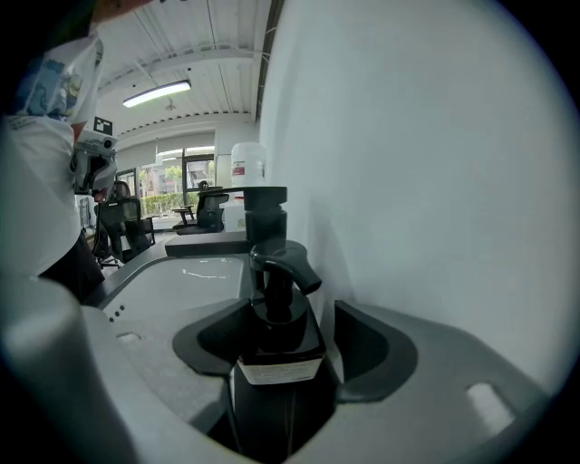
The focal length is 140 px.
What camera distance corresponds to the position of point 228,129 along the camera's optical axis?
107.45 inches

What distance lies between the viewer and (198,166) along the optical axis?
3.016 m

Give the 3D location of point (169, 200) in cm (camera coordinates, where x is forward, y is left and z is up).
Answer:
(304.1, 342.8, 88.8)

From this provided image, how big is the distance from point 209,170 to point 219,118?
1382mm

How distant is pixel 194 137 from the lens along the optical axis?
108.74 inches

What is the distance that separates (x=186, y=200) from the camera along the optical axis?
10.139 ft

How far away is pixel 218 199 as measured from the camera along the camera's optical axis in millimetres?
2026

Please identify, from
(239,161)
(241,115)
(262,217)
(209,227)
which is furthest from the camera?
(241,115)

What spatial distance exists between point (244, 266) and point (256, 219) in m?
0.235

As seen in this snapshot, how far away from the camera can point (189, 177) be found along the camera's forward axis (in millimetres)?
3038

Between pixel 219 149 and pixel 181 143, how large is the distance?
1.335 meters

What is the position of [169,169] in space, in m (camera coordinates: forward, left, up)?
(2.902, 3.448, 1.761)

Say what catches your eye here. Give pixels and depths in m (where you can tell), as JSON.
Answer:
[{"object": "black pump bottle", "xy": [277, 335], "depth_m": 0.086}, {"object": "wall", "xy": [416, 136]}]

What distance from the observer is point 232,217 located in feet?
3.230

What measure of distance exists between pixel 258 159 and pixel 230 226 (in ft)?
1.817

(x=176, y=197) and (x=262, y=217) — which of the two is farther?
(x=176, y=197)

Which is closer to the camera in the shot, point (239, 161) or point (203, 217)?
point (239, 161)

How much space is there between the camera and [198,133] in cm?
276.3
